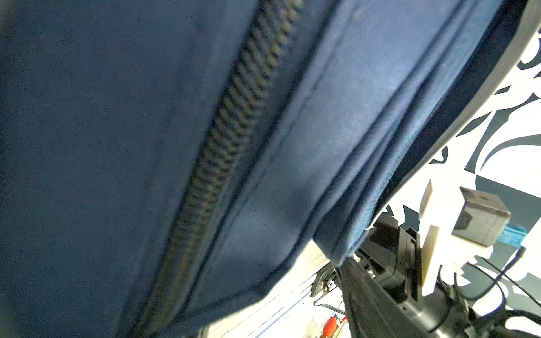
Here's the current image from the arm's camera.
Operator: The spot at (x=264, y=317) and the spot at (x=195, y=277): distance (mm)?
Robot: 305 mm
Operator: Figure out the depth difference between the spot at (x=498, y=150) and the closer spot at (x=479, y=236)
I need it in mm.
Robot: 360 mm
Operator: Please tell me the depth of the spot at (x=220, y=259) as seen from the camera. I need it in mm.
Robot: 63 mm
Operator: Which is the far one, the spot at (x=408, y=309) or the spot at (x=191, y=312)?
Robot: The spot at (x=408, y=309)
Operator: Camera-to-spot at (x=195, y=277) range (mm)?
Robot: 60 mm
Operator: camera to the spot at (x=264, y=317) distance pls
I need it in mm.
Robot: 297 mm
